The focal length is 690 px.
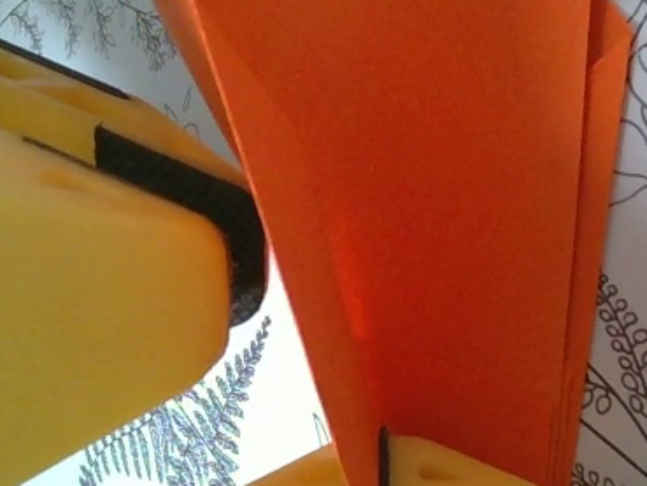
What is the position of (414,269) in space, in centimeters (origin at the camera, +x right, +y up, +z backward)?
(1.1, -0.3, -8.6)

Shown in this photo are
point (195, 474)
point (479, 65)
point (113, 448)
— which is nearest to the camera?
point (479, 65)

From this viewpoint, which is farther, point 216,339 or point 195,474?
point 195,474

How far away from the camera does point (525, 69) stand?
78 millimetres

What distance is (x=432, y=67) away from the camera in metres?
0.083

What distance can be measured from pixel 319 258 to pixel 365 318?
0.018m

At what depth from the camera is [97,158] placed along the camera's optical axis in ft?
0.259

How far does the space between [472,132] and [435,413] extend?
0.116ft

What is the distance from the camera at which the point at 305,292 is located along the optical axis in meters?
0.071

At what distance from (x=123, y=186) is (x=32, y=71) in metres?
0.044

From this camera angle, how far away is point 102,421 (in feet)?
0.205

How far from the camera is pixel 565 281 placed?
0.256 feet

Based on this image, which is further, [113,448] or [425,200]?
[113,448]

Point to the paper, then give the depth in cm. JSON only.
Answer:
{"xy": [421, 53], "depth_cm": 8.3}

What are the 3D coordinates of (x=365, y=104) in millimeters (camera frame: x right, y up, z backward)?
(5, 17, -85)

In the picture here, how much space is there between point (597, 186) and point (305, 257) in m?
0.034

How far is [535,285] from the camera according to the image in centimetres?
7.9

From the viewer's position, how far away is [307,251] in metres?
0.072
